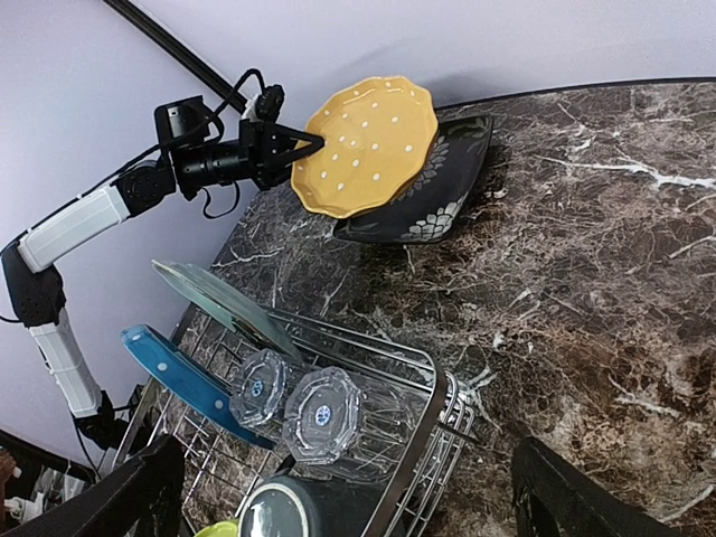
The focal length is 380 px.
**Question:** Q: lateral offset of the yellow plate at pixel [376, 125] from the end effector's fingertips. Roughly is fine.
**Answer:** Right 32 mm.

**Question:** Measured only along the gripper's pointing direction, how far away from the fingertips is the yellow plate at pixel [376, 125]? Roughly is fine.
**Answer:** 406 mm.

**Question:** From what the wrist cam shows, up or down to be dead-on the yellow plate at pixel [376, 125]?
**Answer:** Up.

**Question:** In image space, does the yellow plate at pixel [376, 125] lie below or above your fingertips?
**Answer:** Above.

